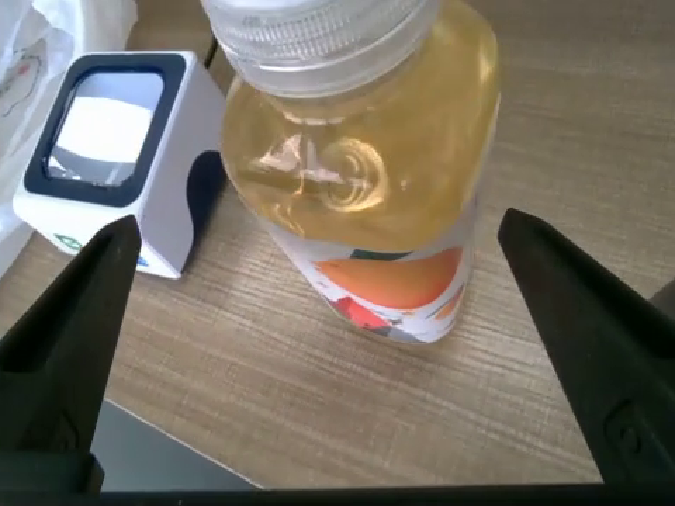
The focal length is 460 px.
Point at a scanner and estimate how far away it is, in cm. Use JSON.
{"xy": [114, 141], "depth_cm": 24.3}
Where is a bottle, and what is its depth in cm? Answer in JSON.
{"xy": [360, 155], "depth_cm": 8.9}
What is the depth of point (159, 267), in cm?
24.9
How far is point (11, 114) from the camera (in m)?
0.387
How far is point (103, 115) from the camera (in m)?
0.251
